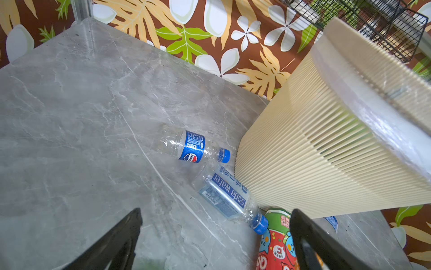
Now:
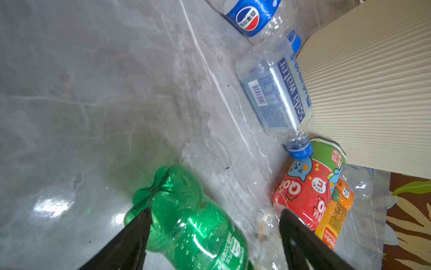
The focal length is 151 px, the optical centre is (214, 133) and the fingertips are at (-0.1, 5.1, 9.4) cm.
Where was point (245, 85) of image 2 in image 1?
[201, 193]
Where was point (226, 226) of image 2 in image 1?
out of view
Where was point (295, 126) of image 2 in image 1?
[241, 211]
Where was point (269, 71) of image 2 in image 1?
[209, 184]
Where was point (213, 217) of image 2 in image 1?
out of view
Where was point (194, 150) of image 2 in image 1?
[174, 260]
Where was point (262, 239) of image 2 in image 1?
out of view
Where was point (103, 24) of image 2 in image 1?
[107, 198]
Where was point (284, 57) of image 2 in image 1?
[215, 173]
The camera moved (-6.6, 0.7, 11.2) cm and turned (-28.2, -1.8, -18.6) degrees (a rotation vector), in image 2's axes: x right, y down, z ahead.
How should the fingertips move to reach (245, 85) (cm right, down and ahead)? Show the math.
Match in image 1: (201, 193)
Lens distortion: small
Without the rotation = (201, 193) rotated by (28.2, 1.8, 18.6) degrees = (201, 111)
Disparity in x = 201 - 245 = -44 px
Pixels from centre = 201 - 214 = -13 px
Depth = (focal length * move right - pixels from centre * move ahead) / disparity = (151 * (-6.6) - (-13) * 11.2) / (-44) = (-996.6 - (-145.6)) / (-44) = -851 / (-44) = 19.3 cm
Right of the camera ~ 3.9 cm
Down from the camera ~ -5.7 cm
Offset = (right, down, depth) - fingertips = (3.9, -5.7, 19.3) - (-0.1, 5.1, 9.4) = (4.0, -10.8, 9.9) cm
If I closed now, would that point be between the fingertips? no
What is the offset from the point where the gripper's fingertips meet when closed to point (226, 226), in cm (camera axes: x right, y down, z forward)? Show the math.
Match in image 1: out of view, so can't triangulate
Depth ~ 13.3 cm
Right of the camera ~ 1.0 cm
Down from the camera ~ 7.6 cm
Offset = (right, down, depth) - fingertips = (1.0, 7.6, 13.3) - (-0.1, 5.1, 9.4) = (1.1, 2.5, 3.9) cm
If I closed now, would that point be between the fingertips? no
